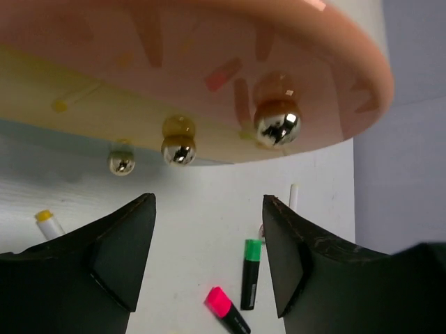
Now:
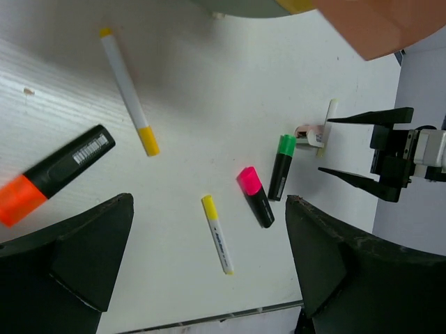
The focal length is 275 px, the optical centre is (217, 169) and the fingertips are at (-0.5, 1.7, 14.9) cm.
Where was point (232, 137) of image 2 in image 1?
[193, 264]
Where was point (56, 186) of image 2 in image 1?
out of view
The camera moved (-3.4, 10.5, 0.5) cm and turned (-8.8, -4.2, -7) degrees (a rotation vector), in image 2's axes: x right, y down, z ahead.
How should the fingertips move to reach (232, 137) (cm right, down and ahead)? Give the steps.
Match in image 1: (193, 264)
Lens distortion: small
With the camera's turn undone = (193, 264) rotated by (8.8, 4.2, 7) degrees = (205, 216)
Disparity in y = 216 − 137 = 79 px
Pixels from centre = 216 − 169 = 47 px
Depth = (focal length × move down − pixels from centre × move ahead) / disparity = (275 × 10.5 − 47 × 0.5) / 79 = (2887.5 − 23.5) / 79 = 2864 / 79 = 36.3 cm
Right of the camera = (x − centre x) × depth / focal length = (232 − 217) × 36.3 / 275 = 2.0 cm
Down from the camera = (y − centre y) × depth / focal length = (137 − 169) × 36.3 / 275 = -4.2 cm
From the fingertips = (right, down, depth) − fingertips = (2.0, -4.2, 36.3) − (-0.5, 1.7, 14.9) = (2.5, -5.9, 21.4) cm
Would closing now pinch that exact spot? no
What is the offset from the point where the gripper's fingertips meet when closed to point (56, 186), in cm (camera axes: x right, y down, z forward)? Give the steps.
Match in image 1: out of view, so can't triangulate
Estimated depth ≈ 21.6 cm
Right of the camera ≈ -12.9 cm
Down from the camera ≈ 1.3 cm
From the fingertips = (right, down, depth) − fingertips = (-12.9, 1.3, 21.6) − (-0.5, 1.7, 14.9) = (-12.4, -0.4, 6.7) cm
Would closing now pinch that exact spot? no
